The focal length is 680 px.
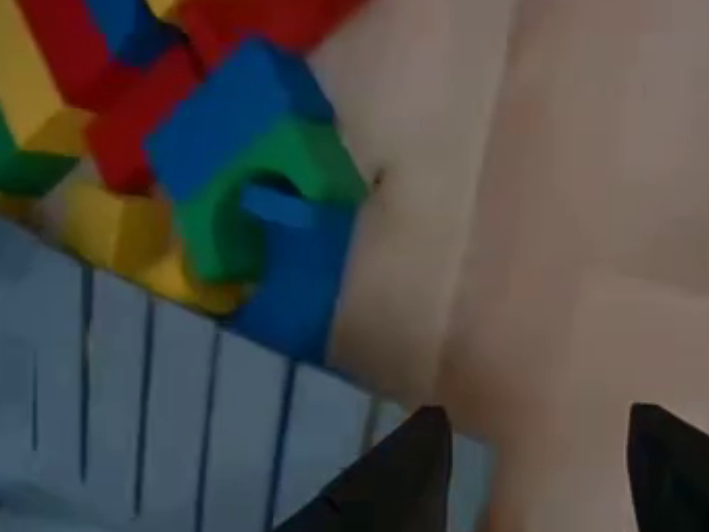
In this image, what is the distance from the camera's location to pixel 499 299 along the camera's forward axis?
8.77 inches

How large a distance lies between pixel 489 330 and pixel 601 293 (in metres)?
0.040

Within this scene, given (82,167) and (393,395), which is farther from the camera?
(82,167)

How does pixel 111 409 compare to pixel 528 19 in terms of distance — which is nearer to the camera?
pixel 528 19

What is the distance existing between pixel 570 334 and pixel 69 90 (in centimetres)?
20.6

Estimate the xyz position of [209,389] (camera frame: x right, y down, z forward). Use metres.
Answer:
(-0.048, 0.042, 0.236)

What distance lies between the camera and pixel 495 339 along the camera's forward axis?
0.733 feet

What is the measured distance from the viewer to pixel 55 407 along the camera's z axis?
0.289 m

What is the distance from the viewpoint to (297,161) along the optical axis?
0.754 ft

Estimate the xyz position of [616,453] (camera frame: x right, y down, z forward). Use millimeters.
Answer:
(84, 60, 203)

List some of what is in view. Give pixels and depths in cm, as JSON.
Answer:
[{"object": "grey panel", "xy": [119, 403], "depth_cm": 26.3}]

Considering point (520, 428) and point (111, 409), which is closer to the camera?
point (520, 428)

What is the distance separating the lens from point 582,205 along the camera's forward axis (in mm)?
209

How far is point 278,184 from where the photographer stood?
0.240 meters

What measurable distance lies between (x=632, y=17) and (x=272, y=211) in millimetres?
132

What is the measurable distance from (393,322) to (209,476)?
8.2 cm

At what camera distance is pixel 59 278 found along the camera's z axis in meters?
0.277

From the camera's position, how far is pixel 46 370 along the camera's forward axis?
0.289 meters
